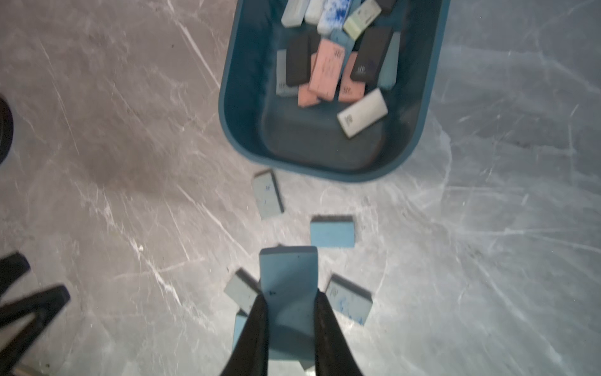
Please determine how far apart the spot at pixel [212, 38] and the spot at pixel [389, 125] are. (in millimeters)
Answer:
230 mm or so.
How far away from the viewer does the spot at pixel [141, 62] sit in millimeters?
Answer:
Looks like 271 mm.
Check whether the spot at pixel [212, 38] lies at a greater depth than the spot at pixel [540, 93].
Answer:
yes
What depth does the camera see the spot at pixel [389, 125] at in millimeters?
Answer:
It's roughly 211 mm from the lens.
Where along the depth axis is the spot at pixel [497, 233], counting from the camera in millimeters?
Answer:
206 mm or so.
